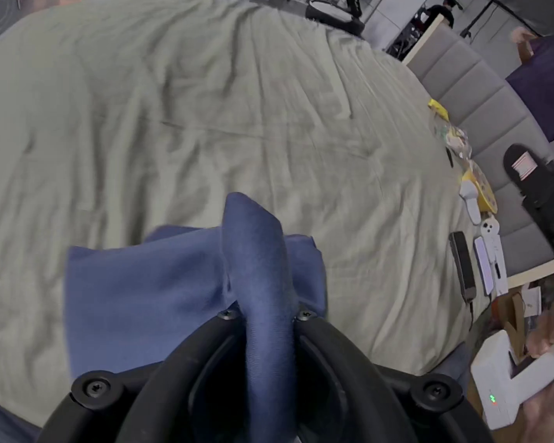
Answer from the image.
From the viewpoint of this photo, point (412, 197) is 38.1 centimeters away.
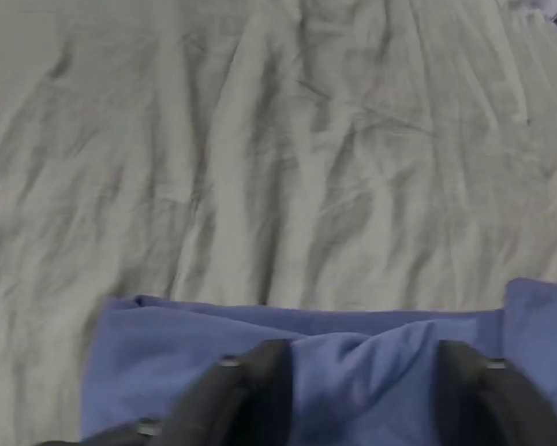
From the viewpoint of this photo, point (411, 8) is 37.7 centimeters away.
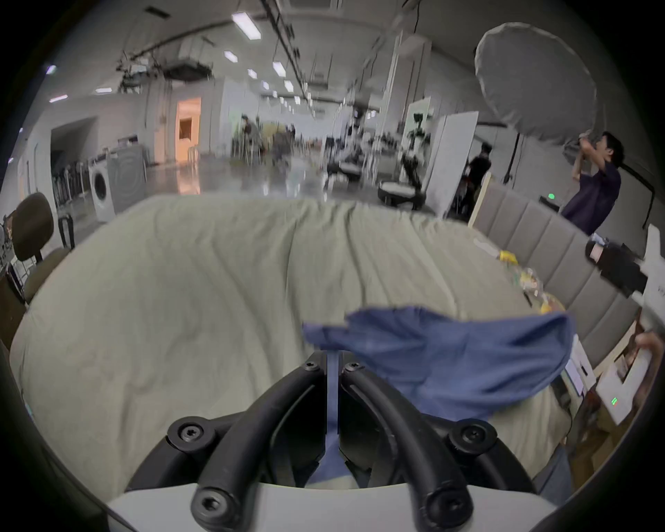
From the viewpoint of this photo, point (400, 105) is 422.1 centimeters away.
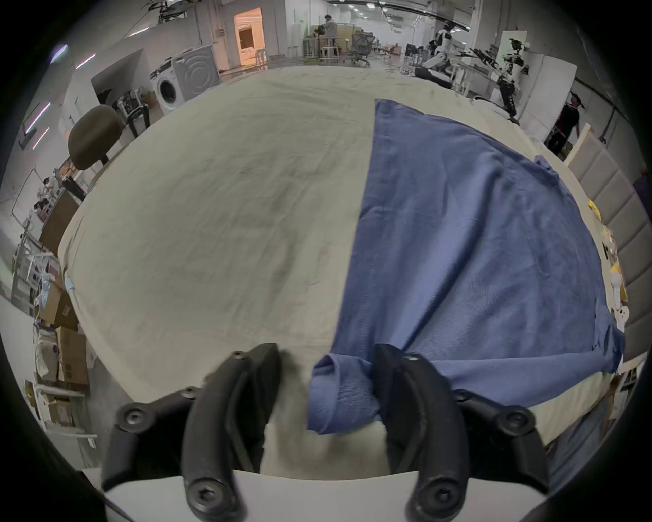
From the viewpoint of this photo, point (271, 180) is 17.6 centimeters away.
